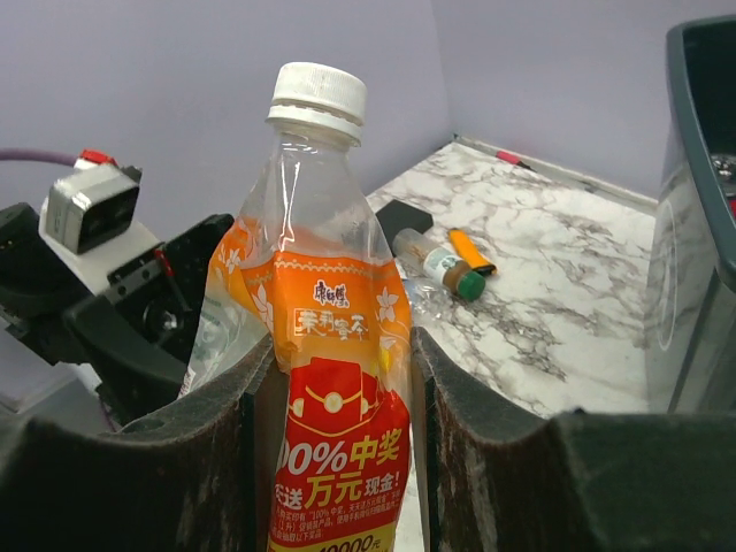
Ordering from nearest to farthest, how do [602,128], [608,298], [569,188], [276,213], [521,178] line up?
[276,213] → [608,298] → [602,128] → [569,188] → [521,178]

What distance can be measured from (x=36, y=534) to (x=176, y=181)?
80.0 cm

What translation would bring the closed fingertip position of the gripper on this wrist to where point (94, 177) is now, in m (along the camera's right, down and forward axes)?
(-0.149, -0.076, 0.101)

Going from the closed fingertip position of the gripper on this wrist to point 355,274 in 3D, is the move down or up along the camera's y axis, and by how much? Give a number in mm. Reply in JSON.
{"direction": "up", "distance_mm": 21}

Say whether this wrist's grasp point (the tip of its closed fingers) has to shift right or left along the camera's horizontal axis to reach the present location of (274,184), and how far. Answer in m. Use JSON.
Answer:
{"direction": "left", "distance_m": 0.024}

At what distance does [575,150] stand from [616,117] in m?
0.107

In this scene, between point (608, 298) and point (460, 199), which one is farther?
point (460, 199)

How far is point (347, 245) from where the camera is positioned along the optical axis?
5.35 inches

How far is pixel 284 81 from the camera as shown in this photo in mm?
141

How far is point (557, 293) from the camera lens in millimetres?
645

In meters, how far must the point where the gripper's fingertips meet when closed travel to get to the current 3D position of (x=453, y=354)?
0.490

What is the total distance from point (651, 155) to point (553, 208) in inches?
6.40

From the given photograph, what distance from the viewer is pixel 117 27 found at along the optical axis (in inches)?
24.14

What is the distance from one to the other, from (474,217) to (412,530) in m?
0.522

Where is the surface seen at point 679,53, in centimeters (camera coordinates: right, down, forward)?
(24.0, -17.6, 34.7)

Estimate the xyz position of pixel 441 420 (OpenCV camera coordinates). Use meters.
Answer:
(0.012, 0.025, 0.081)

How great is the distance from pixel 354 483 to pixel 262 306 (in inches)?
2.16

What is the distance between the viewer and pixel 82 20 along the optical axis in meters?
0.588

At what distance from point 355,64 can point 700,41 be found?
598 mm

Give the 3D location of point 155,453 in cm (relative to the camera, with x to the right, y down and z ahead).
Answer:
(-2.4, 2.0, 5.0)

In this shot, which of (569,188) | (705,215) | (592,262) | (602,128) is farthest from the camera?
(569,188)

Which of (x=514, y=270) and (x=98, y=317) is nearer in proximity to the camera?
(x=98, y=317)

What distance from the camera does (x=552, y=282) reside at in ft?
2.167

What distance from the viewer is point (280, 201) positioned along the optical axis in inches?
5.36

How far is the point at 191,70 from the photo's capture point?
691 mm

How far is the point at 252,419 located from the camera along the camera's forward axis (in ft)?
0.289

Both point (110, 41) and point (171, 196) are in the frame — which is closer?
point (110, 41)
